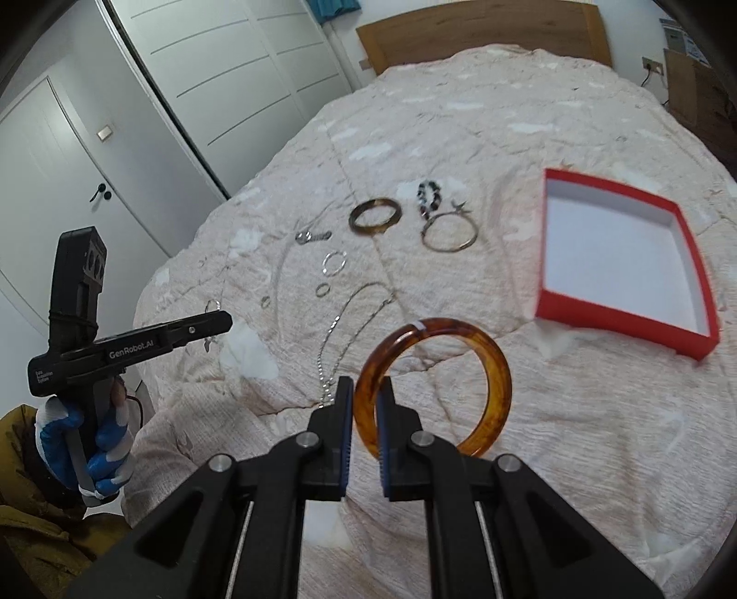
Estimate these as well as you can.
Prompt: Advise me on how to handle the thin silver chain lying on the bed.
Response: Lift it gently by one end so that it doesn't tangle or snag on the fabric.

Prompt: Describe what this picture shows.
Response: A gripper holds an amber-brown bangle over a bed where other jewelry and an open red-and-white box are laid out, while a gloved hand holds another device at the left.

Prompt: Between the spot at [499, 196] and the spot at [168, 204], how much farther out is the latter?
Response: Around 85.0 cm.

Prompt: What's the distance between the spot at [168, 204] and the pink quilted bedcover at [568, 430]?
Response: Around 169.3 cm.

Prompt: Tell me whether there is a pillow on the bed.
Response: No, no pillow can be seen on the bed.

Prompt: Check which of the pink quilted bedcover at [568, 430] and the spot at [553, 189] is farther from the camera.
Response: The spot at [553, 189].

